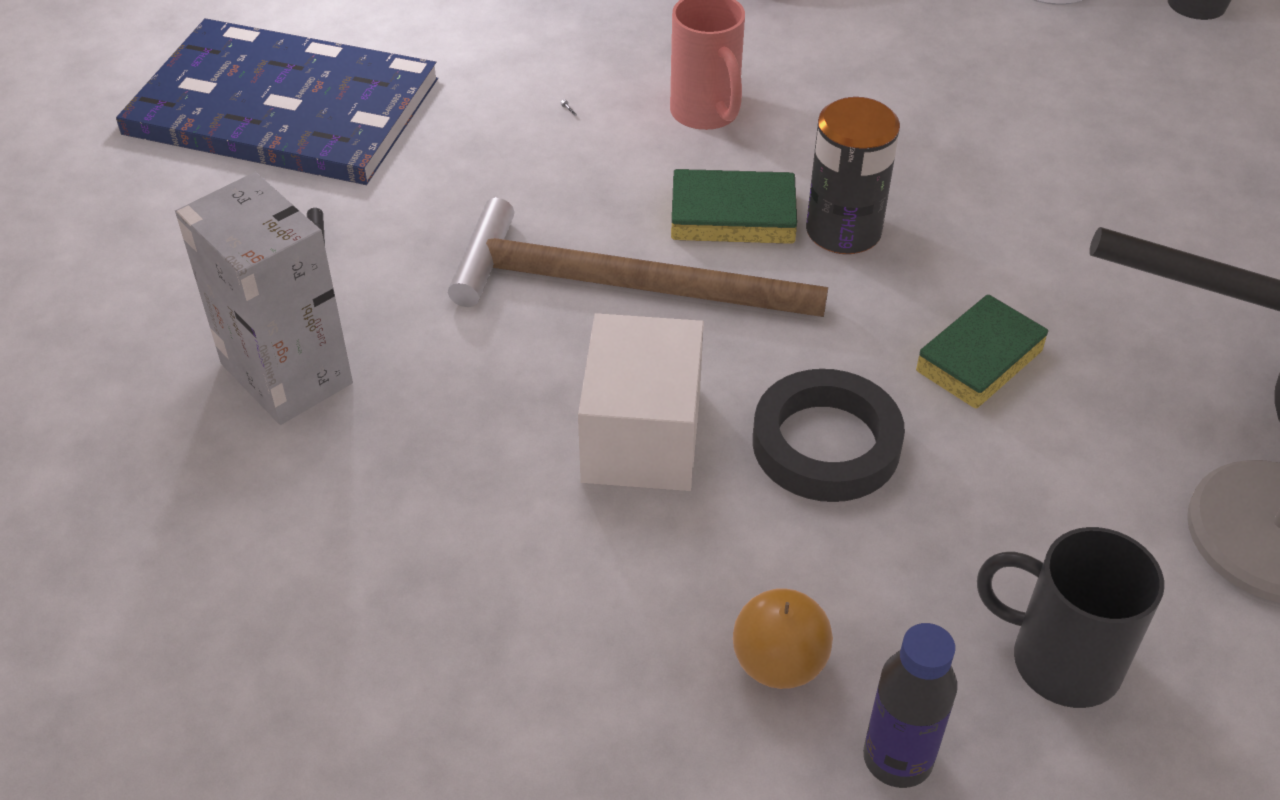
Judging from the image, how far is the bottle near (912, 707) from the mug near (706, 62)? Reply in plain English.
Straight-line distance, the bottle near (912, 707) to the mug near (706, 62): 0.68 m.
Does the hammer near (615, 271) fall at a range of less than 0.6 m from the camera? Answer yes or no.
No.
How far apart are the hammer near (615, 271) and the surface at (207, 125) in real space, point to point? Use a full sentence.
The hammer near (615, 271) and the surface at (207, 125) sit about 0.42 m from each other.
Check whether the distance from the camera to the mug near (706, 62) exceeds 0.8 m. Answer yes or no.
Yes.
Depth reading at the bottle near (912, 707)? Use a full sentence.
The bottle near (912, 707) sits 0.85 m from the camera.
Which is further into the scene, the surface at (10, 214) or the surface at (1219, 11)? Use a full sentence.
Between the surface at (10, 214) and the surface at (1219, 11), the greater distance from the camera belongs to the surface at (1219, 11).
